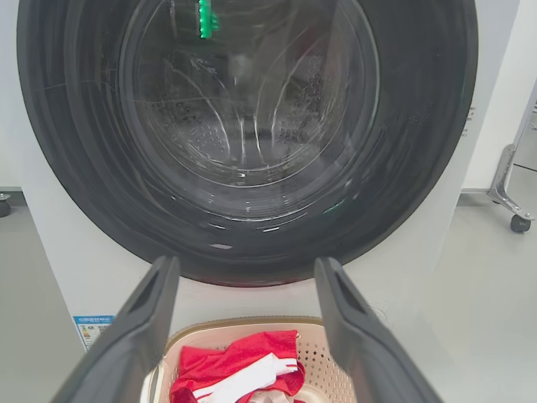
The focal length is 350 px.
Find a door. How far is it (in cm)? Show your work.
Position in the image: (70, 139)
Edges: (31, 125), (463, 125)
Apparent span = 463 - 31 = 432 px
Real span ≈ 44.9 cm
Depth = focal length · real span / apparent span = 350 · 44.9 / 432 = 36.4 cm
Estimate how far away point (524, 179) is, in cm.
133.8
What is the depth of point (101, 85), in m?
0.364
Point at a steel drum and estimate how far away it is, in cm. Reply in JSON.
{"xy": [253, 125], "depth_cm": 43.5}
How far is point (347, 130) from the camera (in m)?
0.417
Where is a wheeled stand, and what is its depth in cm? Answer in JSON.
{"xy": [519, 216], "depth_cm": 98.3}
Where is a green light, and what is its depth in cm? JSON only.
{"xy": [204, 17], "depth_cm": 36.3}
